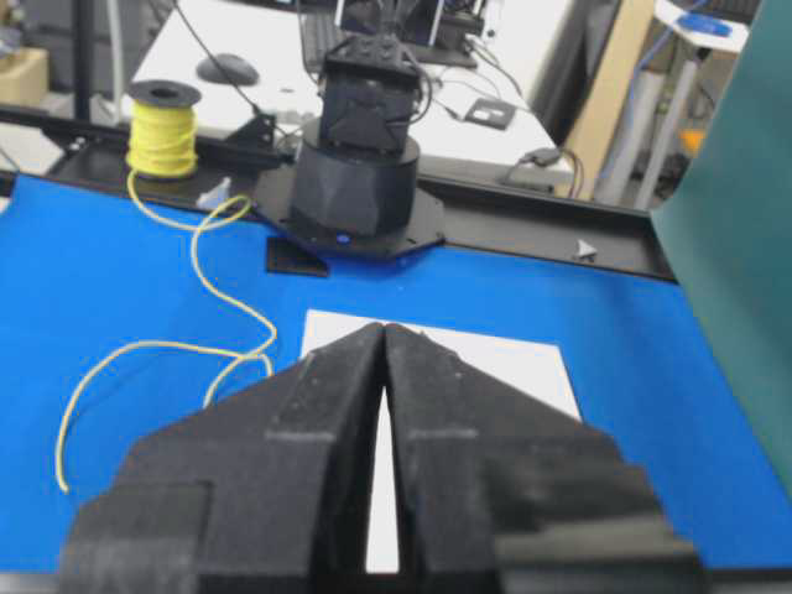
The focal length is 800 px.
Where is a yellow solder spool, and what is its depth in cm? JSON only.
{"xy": [163, 126], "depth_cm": 77.6}
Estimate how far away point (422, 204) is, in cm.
81.5
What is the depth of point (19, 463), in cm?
46.5
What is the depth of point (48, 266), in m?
0.637
